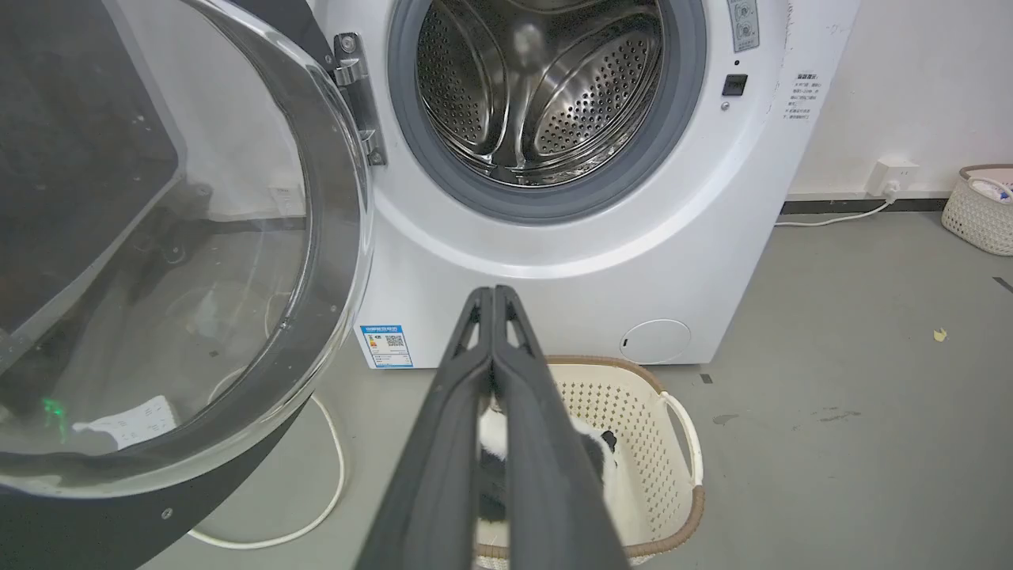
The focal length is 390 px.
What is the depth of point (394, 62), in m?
0.404
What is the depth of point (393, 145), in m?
0.457
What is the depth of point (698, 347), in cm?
64.0
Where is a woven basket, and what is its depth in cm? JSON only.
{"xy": [617, 398], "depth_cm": 54.7}
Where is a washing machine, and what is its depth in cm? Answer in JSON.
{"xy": [596, 123], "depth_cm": 47.9}
